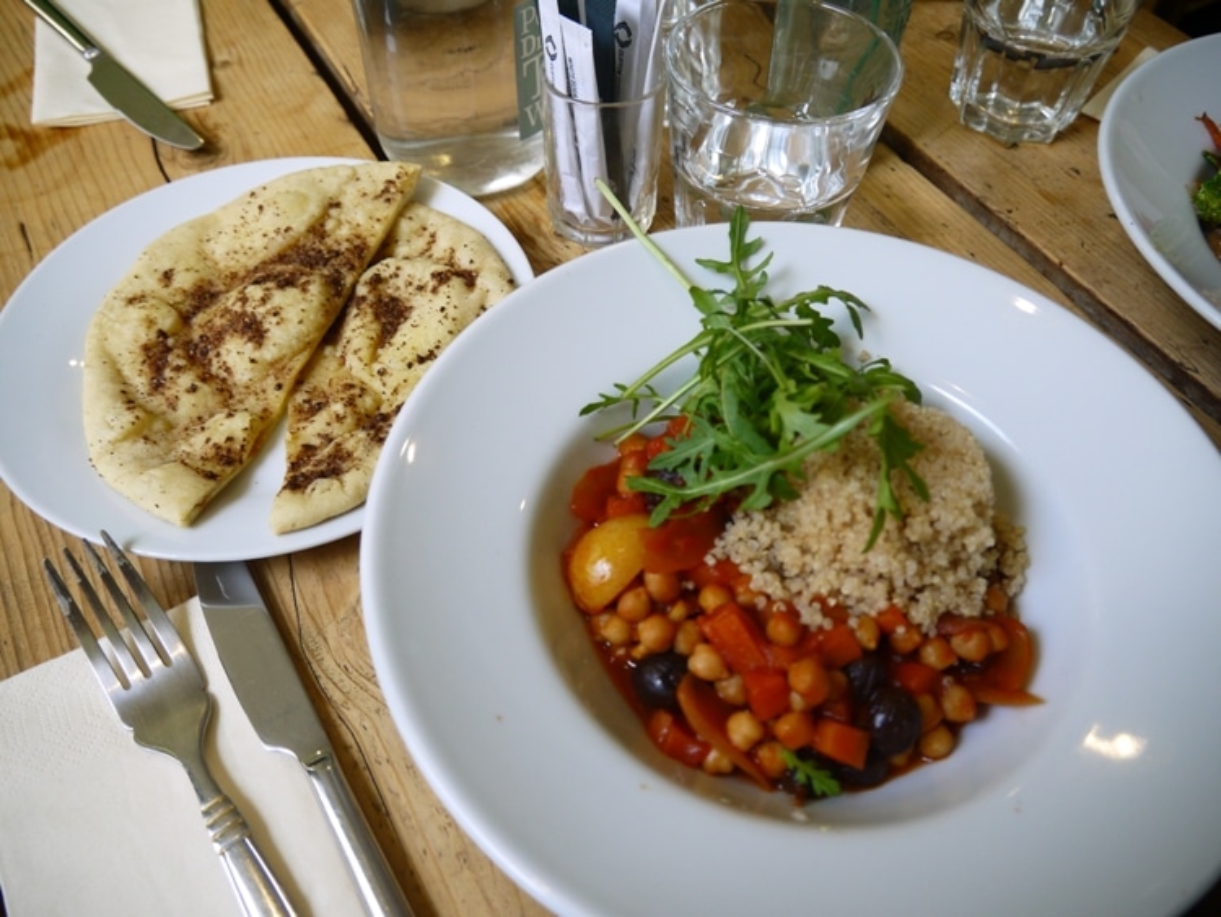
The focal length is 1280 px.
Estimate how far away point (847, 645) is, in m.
0.374
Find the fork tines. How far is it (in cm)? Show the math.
Position in the image: (135, 632)
Edges: (65, 548), (150, 673)
Span in the image = sqrt((150 - 65)^2 + (673 - 548)^2) = 151 px
Physical span: about 4.6 cm
Distance from the camera = focal length * physical span / span in the image = 1280 * 4.6 / 151 = 39.0 cm
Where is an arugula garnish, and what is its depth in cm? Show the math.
Position in the image: (761, 393)
Edges: (669, 354), (914, 455)
Span in the image = sqrt((914 - 669)^2 + (455 - 354)^2) = 265 px
Physical span: about 7.9 cm
Distance from the camera = focal length * physical span / span in the image = 1280 * 7.9 / 265 = 38.2 cm
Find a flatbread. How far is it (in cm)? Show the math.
Position in the image: (227, 329)
Edges: (106, 479), (367, 163)
Span in the image = sqrt((367 - 106)^2 + (479 - 163)^2) = 410 px
Physical span: about 14.8 cm
Distance from the camera = focal length * physical span / span in the image = 1280 * 14.8 / 410 = 46.2 cm
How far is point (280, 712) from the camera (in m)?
0.377
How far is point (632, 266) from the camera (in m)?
0.431
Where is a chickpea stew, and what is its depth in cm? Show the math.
Position in the image: (770, 653)
Edges: (562, 559), (1034, 702)
Span in the image = sqrt((1034 - 562)^2 + (702 - 559)^2) = 493 px
Physical span: about 14.6 cm
Distance from the camera = focal length * physical span / span in the image = 1280 * 14.6 / 493 = 37.9 cm
